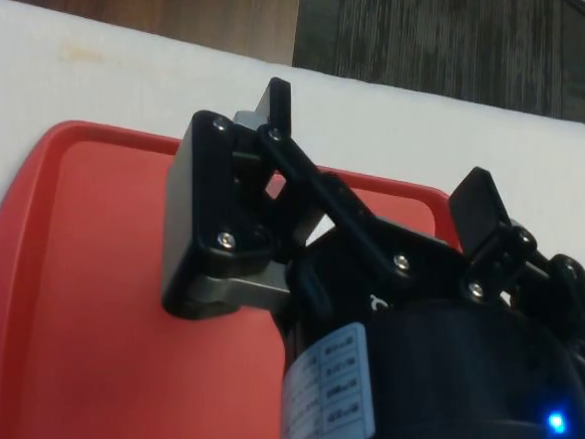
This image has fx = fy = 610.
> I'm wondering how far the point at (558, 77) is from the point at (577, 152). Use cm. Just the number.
112.2
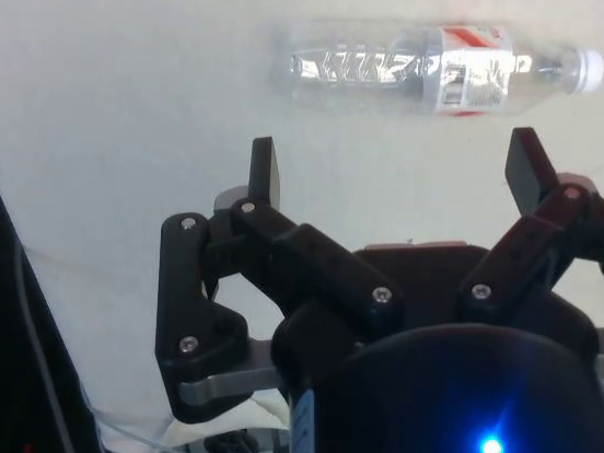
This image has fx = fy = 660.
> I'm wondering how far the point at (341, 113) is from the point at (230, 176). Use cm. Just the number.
11.7
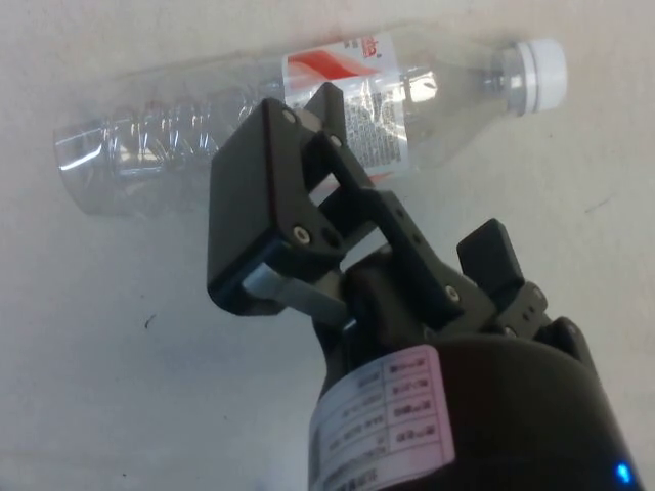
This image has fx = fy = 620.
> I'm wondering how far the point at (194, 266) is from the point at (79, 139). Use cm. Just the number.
14.4
